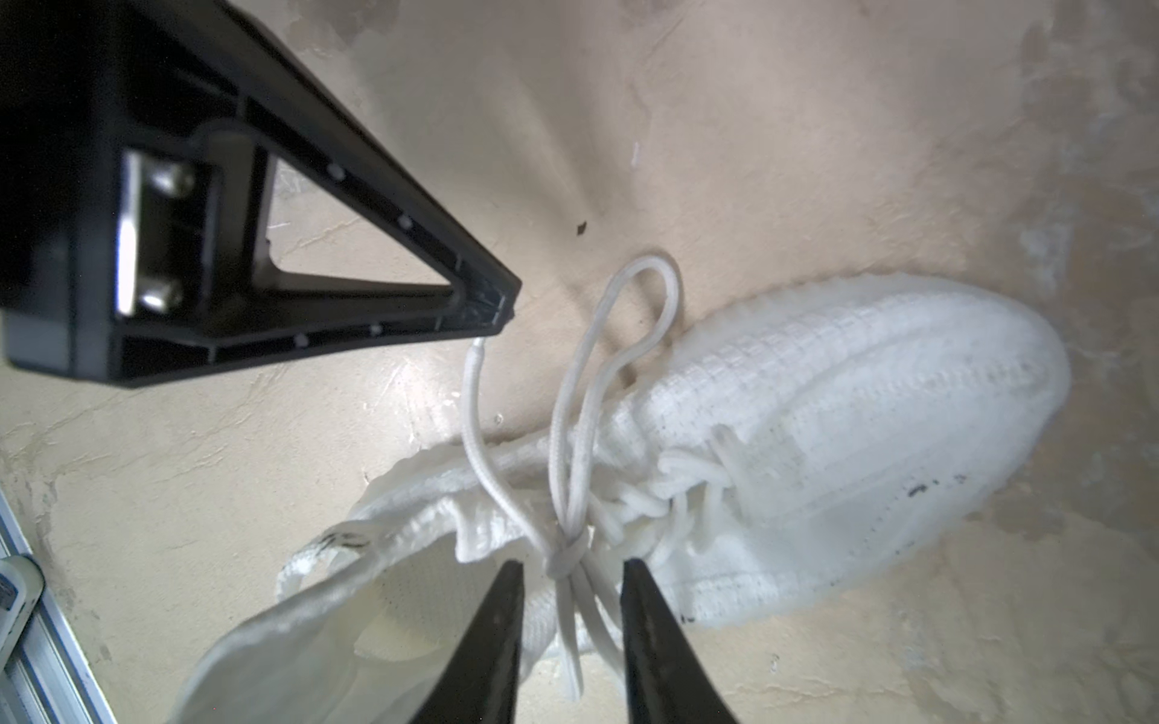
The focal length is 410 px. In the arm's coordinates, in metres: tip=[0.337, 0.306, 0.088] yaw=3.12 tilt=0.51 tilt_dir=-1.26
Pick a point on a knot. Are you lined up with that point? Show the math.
Knot: at (565, 559)
Going straight down, the gripper lands at: (575, 569)
Gap right in the image ~ -0.003 m
Gap up in the image ~ 0.002 m
Image right, in the arm's axes = (cos(yaw), sin(yaw)) = (cos(3.12), sin(3.12)) = (-1.000, 0.022)
Image up, in the arm's axes = (-sin(yaw), cos(yaw)) = (-0.022, -1.000)
Move = gap right * image right + gap up * image up = -0.003 * (-1.000, 0.022) + 0.002 * (-0.022, -1.000) = (0.003, -0.002) m
New position = tip + move = (0.337, 0.306) + (0.003, -0.002) = (0.340, 0.304) m
Length of the move = sqrt(0.003**2 + (-0.002)**2) = 0.004 m
Lined up (within 0.02 m)? 0.004 < 0.02, so yes
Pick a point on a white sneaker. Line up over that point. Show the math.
White sneaker: at (842, 411)
Going straight down, the gripper lands at: (575, 569)
Gap right in the image ~ 0.075 m
Gap up in the image ~ 0.035 m
Image right, in the arm's axes = (cos(yaw), sin(yaw)) = (cos(3.12), sin(3.12)) = (-1.000, 0.022)
Image up, in the arm's axes = (-sin(yaw), cos(yaw)) = (-0.022, -1.000)
Move = gap right * image right + gap up * image up = 0.075 * (-1.000, 0.022) + 0.035 * (-0.022, -1.000) = (-0.076, -0.033) m
New position = tip + move = (0.337, 0.306) + (-0.076, -0.033) = (0.261, 0.273) m
Length of the move = sqrt((-0.076)**2 + (-0.033)**2) = 0.083 m
Lined up to begin with (within 0.02 m)? 0.083 >= 0.02, so no
